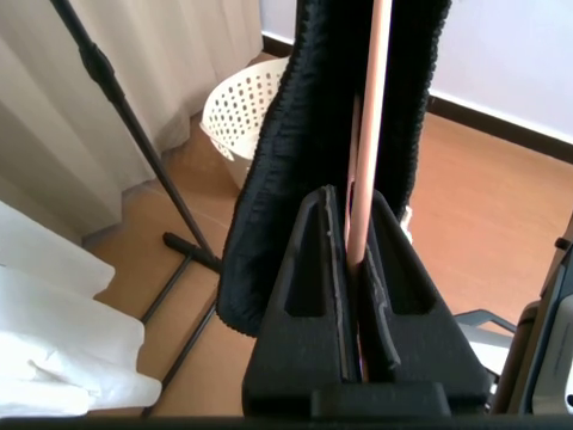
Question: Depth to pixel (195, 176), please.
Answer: about 149 cm

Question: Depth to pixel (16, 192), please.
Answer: about 106 cm

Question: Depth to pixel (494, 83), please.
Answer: about 132 cm

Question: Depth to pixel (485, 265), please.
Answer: about 125 cm

